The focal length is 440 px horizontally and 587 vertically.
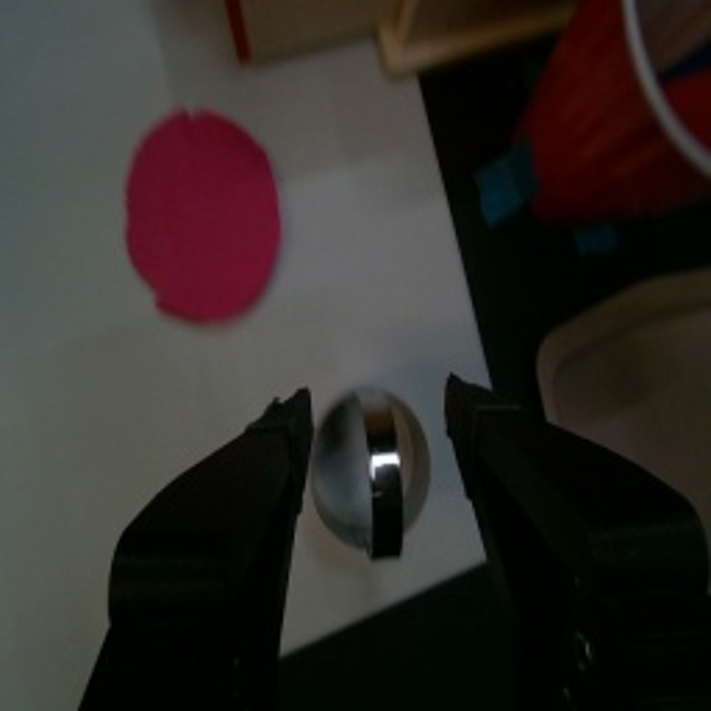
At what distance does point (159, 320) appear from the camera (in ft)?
0.764

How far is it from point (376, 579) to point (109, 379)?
0.539ft

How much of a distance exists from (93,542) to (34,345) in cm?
8.3

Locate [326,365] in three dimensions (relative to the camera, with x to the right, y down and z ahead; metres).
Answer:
(-0.015, 0.004, 0.242)

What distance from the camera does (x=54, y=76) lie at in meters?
0.233

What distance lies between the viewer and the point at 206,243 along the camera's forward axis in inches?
9.27

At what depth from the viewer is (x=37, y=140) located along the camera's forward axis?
0.756 feet

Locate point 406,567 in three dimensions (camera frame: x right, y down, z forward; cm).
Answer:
(3.0, 8.8, 24.1)

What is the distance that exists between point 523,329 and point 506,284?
0.022m

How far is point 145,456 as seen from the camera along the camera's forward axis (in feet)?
0.749

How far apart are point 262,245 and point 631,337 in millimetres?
228

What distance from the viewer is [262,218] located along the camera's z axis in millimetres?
240

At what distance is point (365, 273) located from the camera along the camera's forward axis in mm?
248

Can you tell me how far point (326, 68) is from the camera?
252 mm

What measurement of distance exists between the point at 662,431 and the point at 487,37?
8.23 inches

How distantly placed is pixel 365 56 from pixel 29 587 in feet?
0.925

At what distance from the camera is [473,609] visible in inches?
9.55

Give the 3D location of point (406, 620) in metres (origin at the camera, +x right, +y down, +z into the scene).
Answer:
(0.030, 0.109, 0.238)
